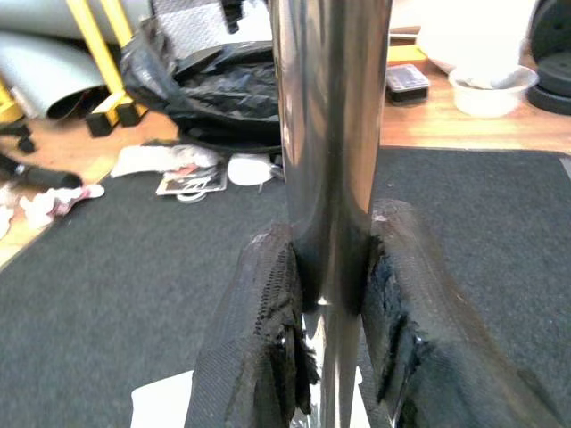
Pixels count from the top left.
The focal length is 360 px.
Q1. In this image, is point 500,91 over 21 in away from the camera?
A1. Yes

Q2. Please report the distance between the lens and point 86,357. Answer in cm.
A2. 44.4 cm

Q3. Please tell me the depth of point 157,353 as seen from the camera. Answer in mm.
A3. 433 mm

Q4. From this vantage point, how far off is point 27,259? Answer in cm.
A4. 62.0 cm

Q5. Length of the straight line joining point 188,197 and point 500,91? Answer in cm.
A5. 66.2 cm

